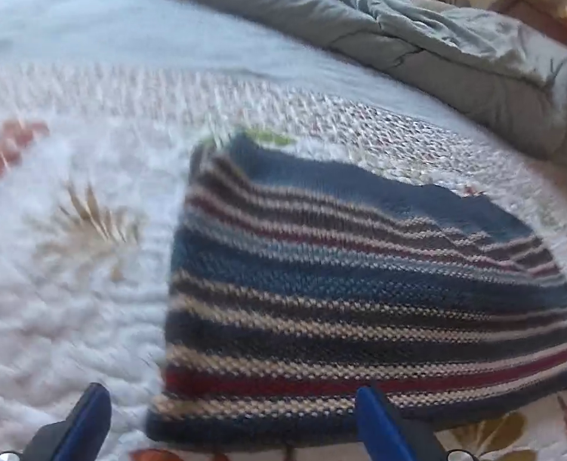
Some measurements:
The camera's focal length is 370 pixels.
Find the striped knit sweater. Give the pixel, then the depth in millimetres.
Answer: (x=359, y=293), 226 mm
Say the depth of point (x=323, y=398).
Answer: about 176 mm
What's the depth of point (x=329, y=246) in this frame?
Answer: about 252 mm
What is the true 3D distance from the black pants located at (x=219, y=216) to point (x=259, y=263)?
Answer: No black pants in view, so I can't say.
